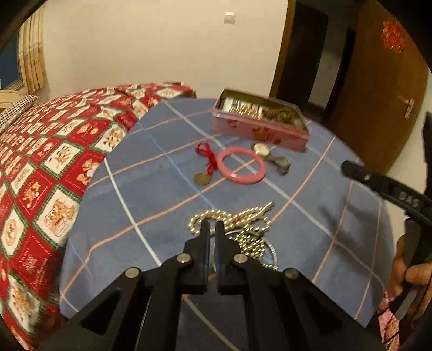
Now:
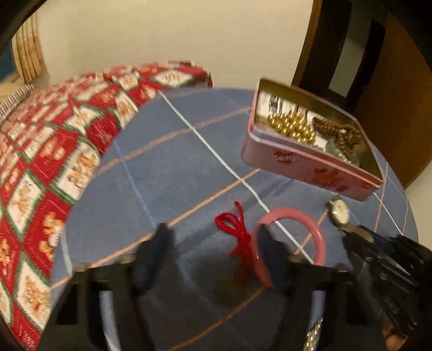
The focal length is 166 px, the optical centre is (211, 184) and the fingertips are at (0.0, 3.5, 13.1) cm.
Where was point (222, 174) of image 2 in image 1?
[200, 135]
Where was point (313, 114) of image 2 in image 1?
[262, 107]
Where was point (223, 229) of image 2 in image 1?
[200, 153]
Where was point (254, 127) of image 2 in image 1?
[214, 110]
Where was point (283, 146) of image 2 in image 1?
[231, 117]
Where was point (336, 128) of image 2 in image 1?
[276, 112]
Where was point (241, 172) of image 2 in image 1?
[210, 134]
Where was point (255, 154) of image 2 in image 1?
[217, 124]
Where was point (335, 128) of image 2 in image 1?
[276, 112]
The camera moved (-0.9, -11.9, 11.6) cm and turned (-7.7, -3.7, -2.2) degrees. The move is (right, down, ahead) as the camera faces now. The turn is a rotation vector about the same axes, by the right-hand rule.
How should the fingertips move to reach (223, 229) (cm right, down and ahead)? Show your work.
Same point in image 1: (200, 153)
Lens distortion: small
Without the rotation = (200, 153) rotated by (7.7, 3.7, 2.2) degrees = (212, 129)
Shift in y = 129 − 229 = -100 px
Pixels from centre = 129 − 184 = -55 px
Depth = (focal length × move down − pixels from centre × move ahead) ÷ shift = (166 × (-11.9) − (-55) × 11.6) ÷ (-100) = (-1975.4 − (-638)) ÷ (-100) = -1337.4 ÷ (-100) = 13.4 cm
Right of the camera ≈ 1.1 cm
Down from the camera ≈ 3.8 cm
From the fingertips = (right, down, depth) − fingertips = (1.1, 3.8, 13.4) − (0.0, 3.5, 13.1) = (1.1, 0.3, 0.3) cm
Is that point where the fingertips would close? yes
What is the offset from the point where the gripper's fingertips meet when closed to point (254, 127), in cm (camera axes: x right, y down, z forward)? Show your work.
Same point in image 1: (214, 110)
Lens distortion: too large to triangulate
Depth by eye ≈ 13.9 cm
Right of the camera ≈ 3.9 cm
Down from the camera ≈ -5.1 cm
From the fingertips = (right, down, depth) − fingertips = (3.9, -5.1, 13.9) − (0.0, 3.5, 13.1) = (3.9, -8.6, 0.8) cm
Is that point where the fingertips would close? no
